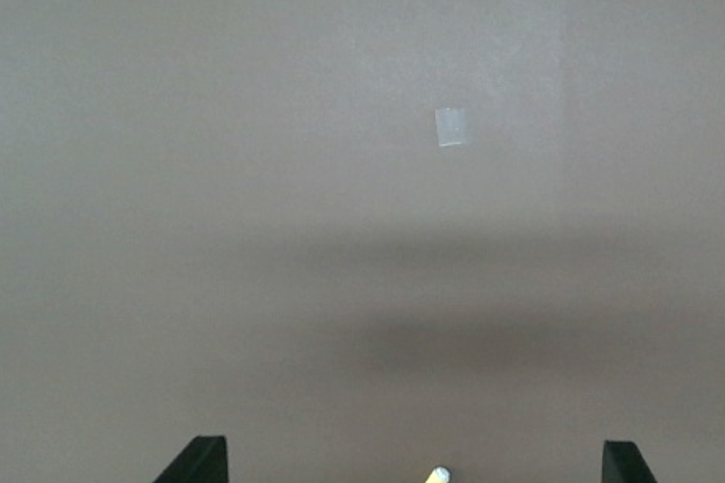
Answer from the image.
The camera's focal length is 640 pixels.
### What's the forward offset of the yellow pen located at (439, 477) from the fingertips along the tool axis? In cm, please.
37

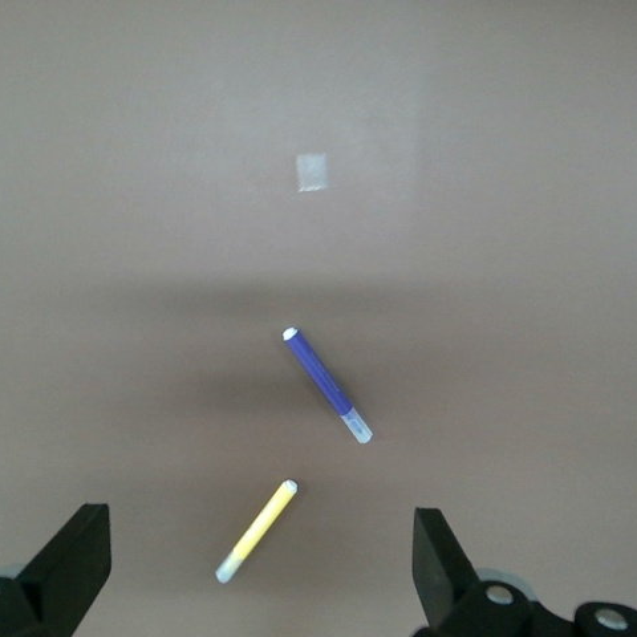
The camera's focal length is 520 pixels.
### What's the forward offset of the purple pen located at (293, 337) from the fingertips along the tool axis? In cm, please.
31

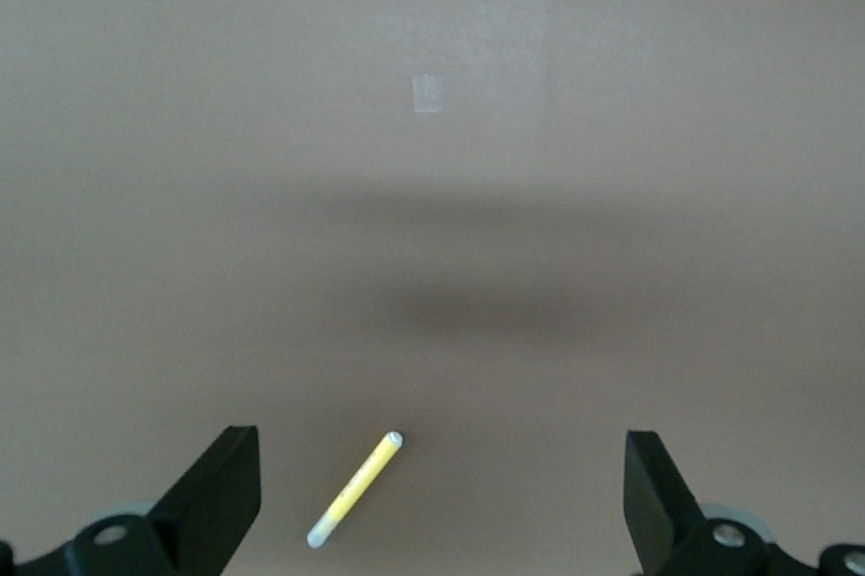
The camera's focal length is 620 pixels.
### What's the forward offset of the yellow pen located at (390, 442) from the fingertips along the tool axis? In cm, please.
36

